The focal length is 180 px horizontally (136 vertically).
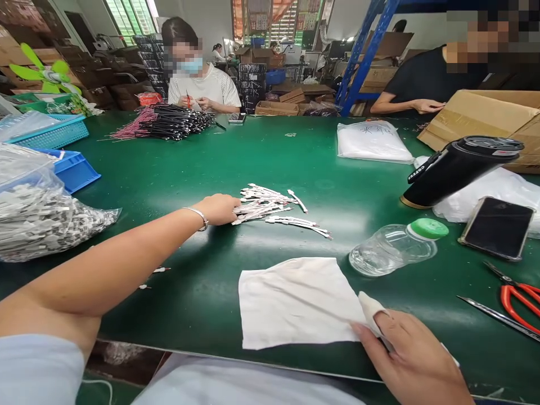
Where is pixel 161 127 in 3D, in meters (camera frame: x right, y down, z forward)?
(-0.457, -0.420, 0.710)

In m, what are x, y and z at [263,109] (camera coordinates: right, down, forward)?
(-0.069, -1.222, 1.768)

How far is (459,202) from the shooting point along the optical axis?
0.427 metres

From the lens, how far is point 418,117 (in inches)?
38.42

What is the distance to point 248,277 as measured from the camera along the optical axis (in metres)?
0.286

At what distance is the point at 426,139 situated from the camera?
0.739 m

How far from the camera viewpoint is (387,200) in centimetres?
47.7

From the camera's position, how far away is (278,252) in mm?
333

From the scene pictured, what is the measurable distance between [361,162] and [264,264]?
555mm

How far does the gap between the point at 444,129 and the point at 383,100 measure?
545 mm

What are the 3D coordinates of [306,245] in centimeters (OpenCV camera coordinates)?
(6.9, 11.0, 34.8)

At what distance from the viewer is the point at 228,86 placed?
103.5cm

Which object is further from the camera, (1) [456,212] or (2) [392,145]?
(2) [392,145]

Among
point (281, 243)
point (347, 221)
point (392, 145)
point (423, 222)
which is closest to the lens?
point (423, 222)

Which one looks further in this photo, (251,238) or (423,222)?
(251,238)

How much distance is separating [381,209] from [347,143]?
37.9cm

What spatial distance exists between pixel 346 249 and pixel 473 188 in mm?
354

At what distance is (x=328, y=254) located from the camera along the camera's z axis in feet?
1.096

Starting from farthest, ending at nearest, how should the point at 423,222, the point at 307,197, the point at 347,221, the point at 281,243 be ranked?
the point at 307,197 → the point at 347,221 → the point at 281,243 → the point at 423,222

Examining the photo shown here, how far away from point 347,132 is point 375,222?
0.539 m

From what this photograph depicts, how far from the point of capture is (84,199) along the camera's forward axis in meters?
0.422

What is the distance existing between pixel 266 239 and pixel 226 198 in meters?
0.132

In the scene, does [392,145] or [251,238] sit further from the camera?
[392,145]
